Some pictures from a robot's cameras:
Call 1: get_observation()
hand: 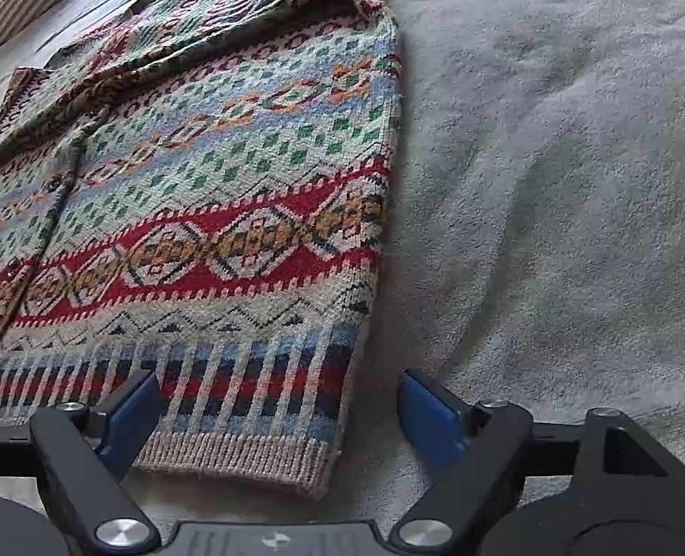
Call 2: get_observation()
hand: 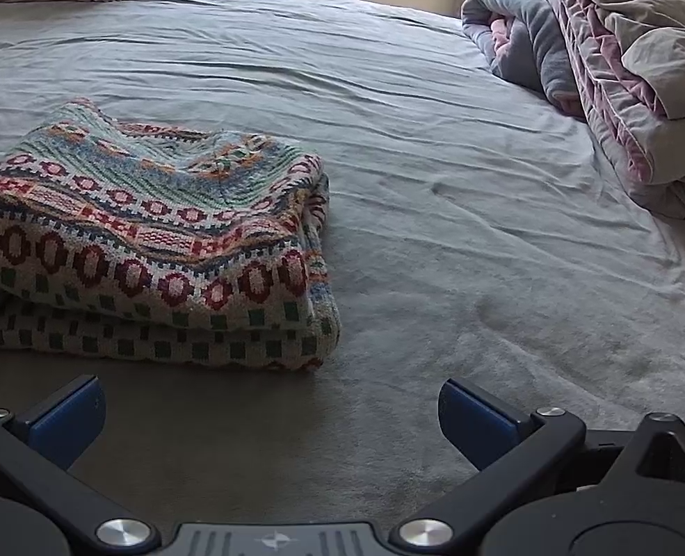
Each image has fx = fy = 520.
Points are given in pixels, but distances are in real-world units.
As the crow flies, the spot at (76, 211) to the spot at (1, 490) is 212 millimetres.
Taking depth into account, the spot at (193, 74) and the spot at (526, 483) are 684 millimetres apart.
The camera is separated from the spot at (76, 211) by 245 millimetres.
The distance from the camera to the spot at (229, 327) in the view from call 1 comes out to 176 millimetres.
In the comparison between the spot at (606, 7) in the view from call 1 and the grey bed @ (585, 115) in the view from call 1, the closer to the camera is the grey bed @ (585, 115) in the view from call 1.
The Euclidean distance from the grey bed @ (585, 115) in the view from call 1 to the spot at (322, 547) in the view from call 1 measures 177 millimetres.
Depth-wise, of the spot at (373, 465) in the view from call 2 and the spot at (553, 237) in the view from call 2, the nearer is the spot at (373, 465) in the view from call 2.
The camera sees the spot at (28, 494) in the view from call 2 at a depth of 59 millimetres.
